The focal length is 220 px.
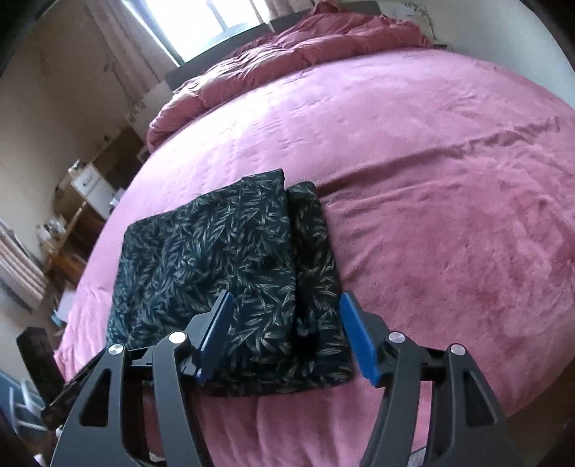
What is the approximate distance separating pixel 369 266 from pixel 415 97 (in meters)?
0.339

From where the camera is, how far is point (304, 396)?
0.429 feet

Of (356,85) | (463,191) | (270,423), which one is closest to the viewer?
(270,423)

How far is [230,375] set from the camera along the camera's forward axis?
0.138 m

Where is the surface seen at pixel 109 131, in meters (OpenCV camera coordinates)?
(-1.802, -1.125, 1.514)

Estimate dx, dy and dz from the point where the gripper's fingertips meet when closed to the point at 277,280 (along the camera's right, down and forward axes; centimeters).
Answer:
(-0.7, -0.9, 2.9)

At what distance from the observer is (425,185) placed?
0.176 m

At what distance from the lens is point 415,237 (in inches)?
6.21

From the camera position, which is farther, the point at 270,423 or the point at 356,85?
the point at 356,85

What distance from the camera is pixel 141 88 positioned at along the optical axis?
1.308 meters

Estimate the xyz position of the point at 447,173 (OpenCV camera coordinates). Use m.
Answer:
(0.163, -0.069, 0.174)

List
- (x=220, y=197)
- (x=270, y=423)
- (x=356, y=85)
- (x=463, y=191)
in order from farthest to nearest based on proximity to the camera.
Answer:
(x=356, y=85) → (x=220, y=197) → (x=463, y=191) → (x=270, y=423)

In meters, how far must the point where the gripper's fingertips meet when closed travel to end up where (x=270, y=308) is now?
0.021

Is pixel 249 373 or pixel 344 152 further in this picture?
pixel 344 152

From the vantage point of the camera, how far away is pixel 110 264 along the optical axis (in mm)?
341

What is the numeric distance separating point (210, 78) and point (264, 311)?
120.1 cm

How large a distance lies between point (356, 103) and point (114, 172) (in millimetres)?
2105

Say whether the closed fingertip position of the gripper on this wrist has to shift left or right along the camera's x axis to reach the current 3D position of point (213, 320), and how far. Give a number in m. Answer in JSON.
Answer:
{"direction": "left", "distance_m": 0.034}

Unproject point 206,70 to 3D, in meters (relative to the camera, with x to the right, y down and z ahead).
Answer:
(-0.619, -1.322, 1.253)

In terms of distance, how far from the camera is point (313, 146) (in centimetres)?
28.1

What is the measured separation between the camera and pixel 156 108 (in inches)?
56.90

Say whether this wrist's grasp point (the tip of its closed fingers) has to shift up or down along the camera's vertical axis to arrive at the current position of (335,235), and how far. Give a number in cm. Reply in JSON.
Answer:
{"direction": "up", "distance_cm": 4.2}

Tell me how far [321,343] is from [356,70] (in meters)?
0.711

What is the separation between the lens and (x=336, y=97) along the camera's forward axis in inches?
14.76

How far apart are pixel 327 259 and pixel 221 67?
1.355 metres

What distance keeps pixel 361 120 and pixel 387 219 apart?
197mm
